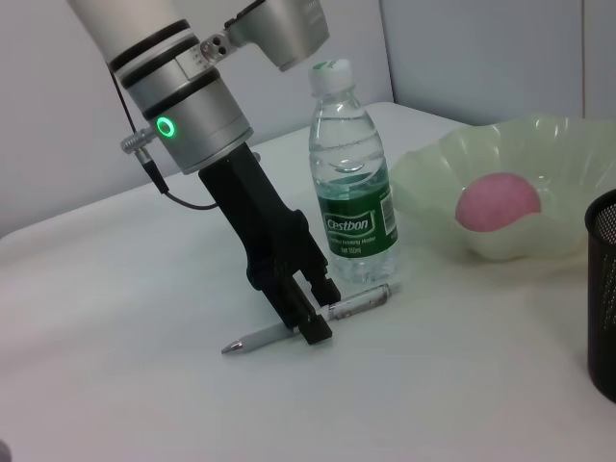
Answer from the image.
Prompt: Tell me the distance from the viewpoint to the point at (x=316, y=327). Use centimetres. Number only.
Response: 42.3

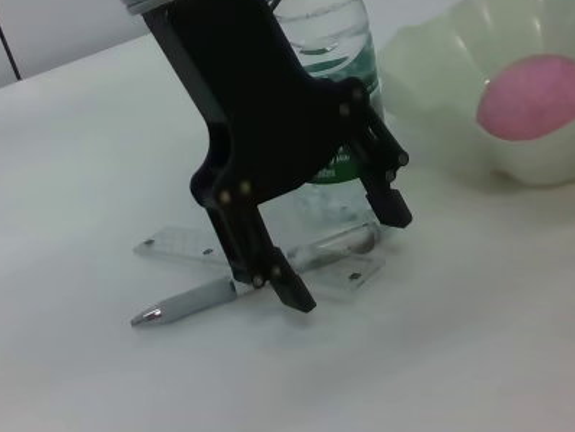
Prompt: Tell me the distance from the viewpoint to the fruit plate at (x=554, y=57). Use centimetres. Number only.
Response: 48.4

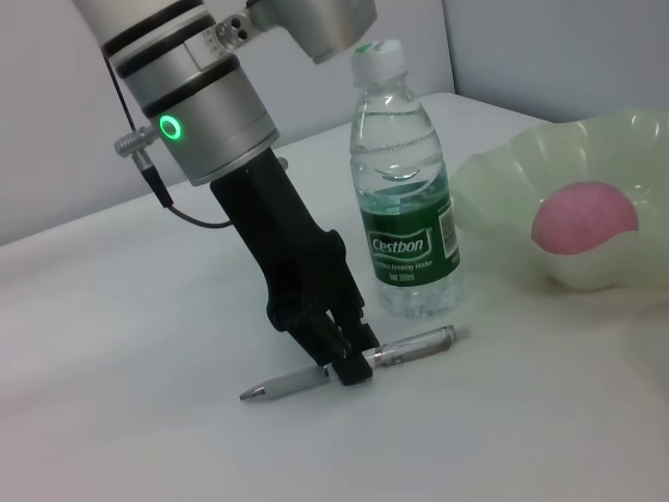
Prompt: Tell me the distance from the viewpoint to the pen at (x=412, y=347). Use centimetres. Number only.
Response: 45.7

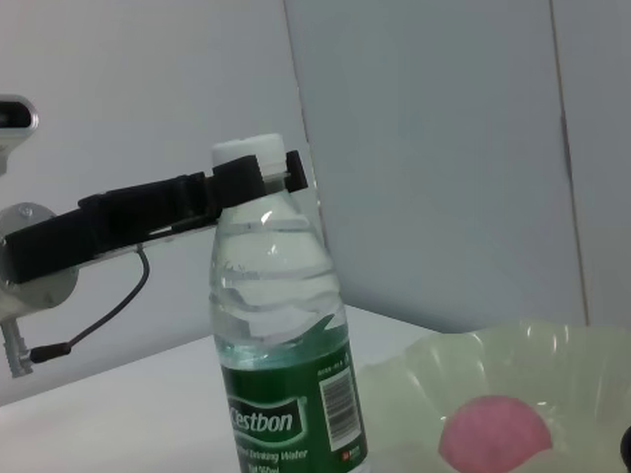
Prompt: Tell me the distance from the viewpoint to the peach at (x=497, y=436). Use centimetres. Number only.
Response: 47.5

